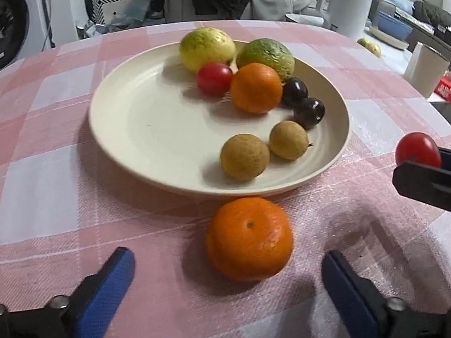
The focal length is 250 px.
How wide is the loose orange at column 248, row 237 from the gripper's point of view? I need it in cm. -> 4.0
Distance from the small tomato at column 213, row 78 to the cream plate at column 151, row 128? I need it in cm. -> 6.4
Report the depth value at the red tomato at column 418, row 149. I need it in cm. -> 10.1
